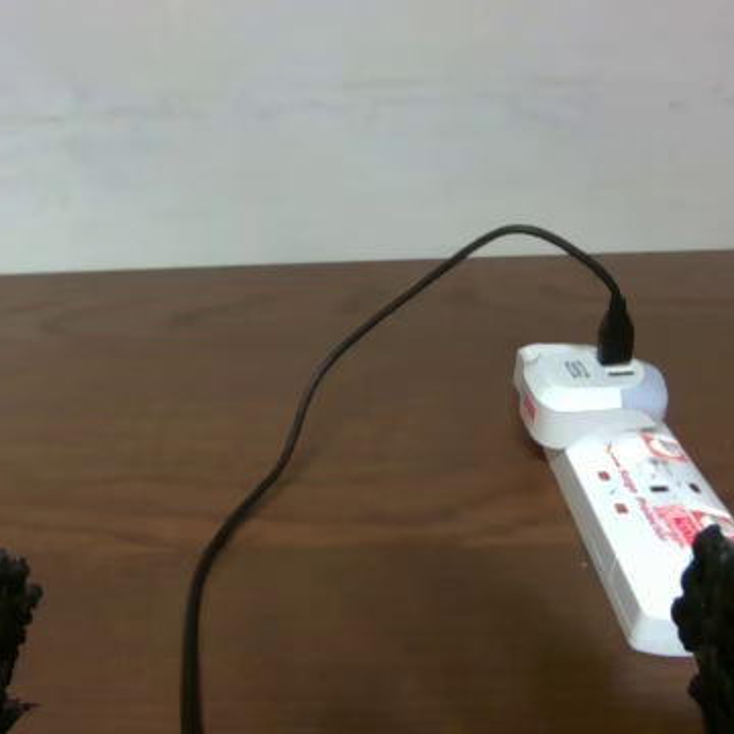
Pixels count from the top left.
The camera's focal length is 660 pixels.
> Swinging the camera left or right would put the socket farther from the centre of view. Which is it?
Left
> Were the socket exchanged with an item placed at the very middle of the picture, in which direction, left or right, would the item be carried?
Right
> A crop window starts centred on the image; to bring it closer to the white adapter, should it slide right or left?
Right
